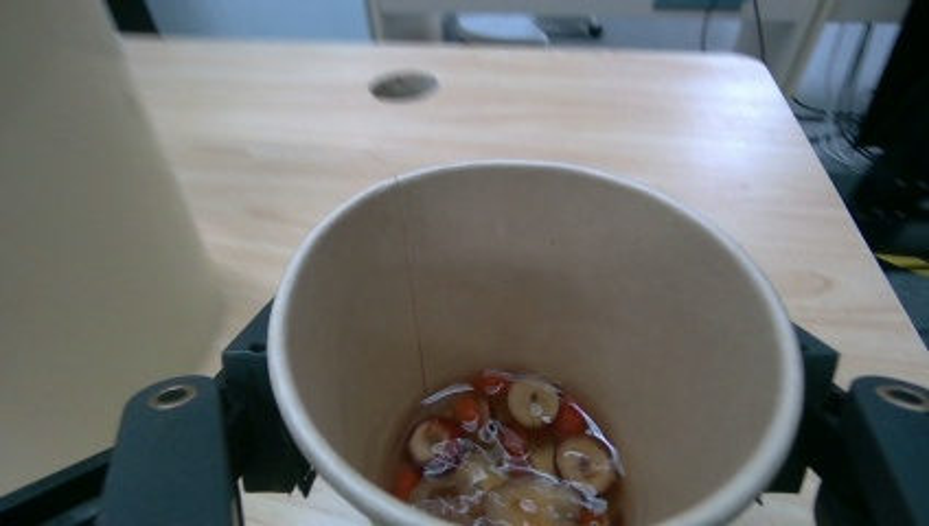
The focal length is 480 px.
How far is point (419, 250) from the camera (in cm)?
10.4
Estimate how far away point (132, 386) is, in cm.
14.7
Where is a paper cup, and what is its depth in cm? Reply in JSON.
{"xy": [535, 329], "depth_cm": 12.8}
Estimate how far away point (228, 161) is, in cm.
28.0
